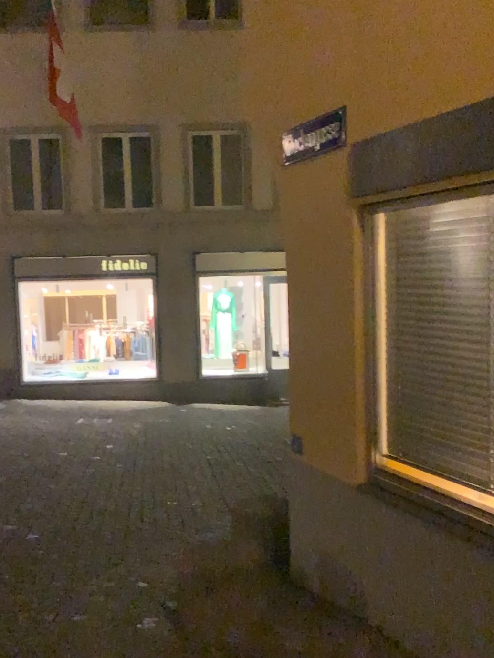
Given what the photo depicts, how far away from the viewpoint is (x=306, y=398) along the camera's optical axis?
15.8ft

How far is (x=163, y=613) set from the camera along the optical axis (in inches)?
172

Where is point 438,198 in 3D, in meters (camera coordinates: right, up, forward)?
(0.86, 0.59, 3.45)

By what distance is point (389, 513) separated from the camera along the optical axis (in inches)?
154

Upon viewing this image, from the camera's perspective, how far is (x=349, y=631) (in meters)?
4.05

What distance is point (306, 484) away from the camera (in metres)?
4.80

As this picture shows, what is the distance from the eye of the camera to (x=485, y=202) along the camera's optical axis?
3.23 m

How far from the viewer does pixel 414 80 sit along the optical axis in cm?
356

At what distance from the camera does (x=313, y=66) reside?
448cm

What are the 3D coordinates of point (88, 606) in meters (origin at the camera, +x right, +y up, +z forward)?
(-0.95, -1.66, 4.54)

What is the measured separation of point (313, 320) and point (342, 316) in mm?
459

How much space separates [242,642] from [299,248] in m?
2.30

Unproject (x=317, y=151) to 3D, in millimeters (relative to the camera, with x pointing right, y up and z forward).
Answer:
(415, 1044, 4516)

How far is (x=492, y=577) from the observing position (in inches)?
126

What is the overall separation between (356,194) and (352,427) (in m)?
1.27
